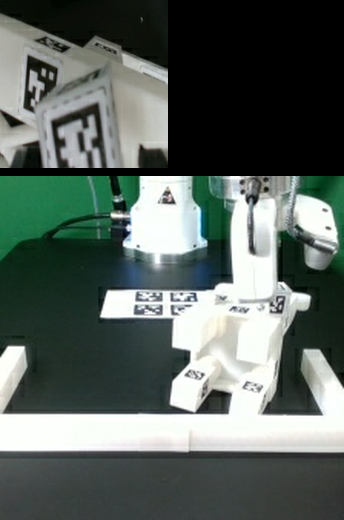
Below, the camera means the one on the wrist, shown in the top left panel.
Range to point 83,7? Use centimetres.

18.6

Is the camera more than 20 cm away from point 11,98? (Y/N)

N

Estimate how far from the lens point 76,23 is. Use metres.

0.190

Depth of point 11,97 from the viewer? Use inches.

4.5

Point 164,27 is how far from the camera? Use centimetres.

17.8

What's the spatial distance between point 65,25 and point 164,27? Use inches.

4.2

